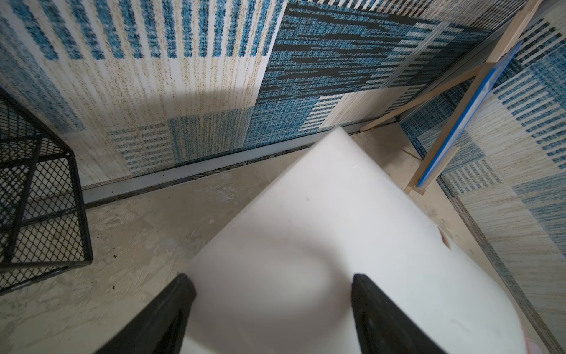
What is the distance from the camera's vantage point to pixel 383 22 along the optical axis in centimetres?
28.2

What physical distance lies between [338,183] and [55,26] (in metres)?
0.230

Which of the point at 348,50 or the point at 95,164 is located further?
the point at 348,50

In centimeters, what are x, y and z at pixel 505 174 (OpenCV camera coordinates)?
(58.3, 0.5, 49.5)

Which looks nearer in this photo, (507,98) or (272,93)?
(272,93)

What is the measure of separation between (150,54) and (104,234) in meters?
0.232

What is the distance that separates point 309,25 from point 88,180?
36.1 centimetres

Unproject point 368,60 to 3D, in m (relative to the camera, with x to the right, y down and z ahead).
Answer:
(0.167, -0.183, 0.346)

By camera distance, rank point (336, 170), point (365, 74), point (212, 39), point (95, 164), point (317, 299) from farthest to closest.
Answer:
point (365, 74)
point (95, 164)
point (212, 39)
point (336, 170)
point (317, 299)

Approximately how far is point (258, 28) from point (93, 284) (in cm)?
34.7

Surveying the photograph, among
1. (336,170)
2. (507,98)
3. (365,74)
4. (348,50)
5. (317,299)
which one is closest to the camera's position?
(317,299)

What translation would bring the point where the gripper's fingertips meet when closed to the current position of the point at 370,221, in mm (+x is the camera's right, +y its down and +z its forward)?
(59, -22, 26)

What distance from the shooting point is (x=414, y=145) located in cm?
61.0

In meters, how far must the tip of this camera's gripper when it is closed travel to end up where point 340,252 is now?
0.037

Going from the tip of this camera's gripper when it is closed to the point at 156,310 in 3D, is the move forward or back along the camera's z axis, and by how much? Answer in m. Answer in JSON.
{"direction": "back", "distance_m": 0.024}

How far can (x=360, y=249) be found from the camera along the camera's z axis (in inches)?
4.27

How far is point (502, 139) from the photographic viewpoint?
1.587 feet

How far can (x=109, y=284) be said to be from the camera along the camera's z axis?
9.90 inches

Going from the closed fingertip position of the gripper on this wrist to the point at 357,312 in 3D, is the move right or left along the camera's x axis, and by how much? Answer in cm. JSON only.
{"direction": "right", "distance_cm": 3.9}

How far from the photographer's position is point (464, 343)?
105 mm

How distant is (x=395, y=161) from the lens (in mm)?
532

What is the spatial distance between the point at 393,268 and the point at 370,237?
0.019 metres

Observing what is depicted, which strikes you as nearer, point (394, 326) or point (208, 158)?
point (394, 326)

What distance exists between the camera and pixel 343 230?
4.36 inches

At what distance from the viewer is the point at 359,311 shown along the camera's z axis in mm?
90

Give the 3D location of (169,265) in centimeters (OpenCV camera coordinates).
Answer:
(-14.7, 12.3, 28.0)

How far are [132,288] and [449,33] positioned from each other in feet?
2.205
